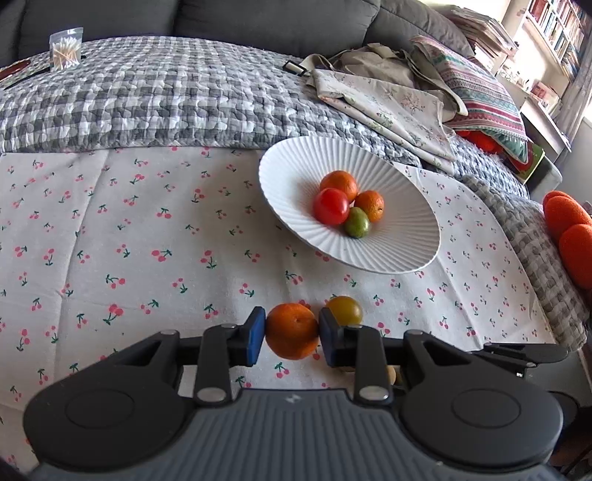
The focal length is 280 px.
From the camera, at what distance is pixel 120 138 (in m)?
0.271

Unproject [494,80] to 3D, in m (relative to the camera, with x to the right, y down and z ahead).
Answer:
(0.625, -0.521, 0.555)

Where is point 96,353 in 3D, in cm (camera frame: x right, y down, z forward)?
(-14.1, 7.5, 15.0)

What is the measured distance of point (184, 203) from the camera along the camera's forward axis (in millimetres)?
260

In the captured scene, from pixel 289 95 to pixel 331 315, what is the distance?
37.5 centimetres

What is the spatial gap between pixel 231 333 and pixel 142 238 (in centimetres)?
16.9

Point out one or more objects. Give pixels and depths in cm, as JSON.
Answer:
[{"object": "orange", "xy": [292, 331], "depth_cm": 13.2}, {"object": "cherry-print cloth", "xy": [147, 229], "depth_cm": 22.8}]

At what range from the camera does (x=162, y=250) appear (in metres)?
0.222

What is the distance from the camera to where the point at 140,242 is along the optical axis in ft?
0.718

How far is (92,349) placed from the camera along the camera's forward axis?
0.495 feet

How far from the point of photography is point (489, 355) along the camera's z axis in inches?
6.71

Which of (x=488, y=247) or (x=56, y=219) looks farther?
(x=488, y=247)

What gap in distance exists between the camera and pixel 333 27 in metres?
0.619

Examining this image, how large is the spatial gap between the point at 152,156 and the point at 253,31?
1.922ft

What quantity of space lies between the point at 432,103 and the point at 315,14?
443 millimetres

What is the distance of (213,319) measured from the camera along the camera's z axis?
0.198 meters

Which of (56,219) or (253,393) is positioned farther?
(56,219)

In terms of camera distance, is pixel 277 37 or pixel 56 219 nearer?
pixel 56 219
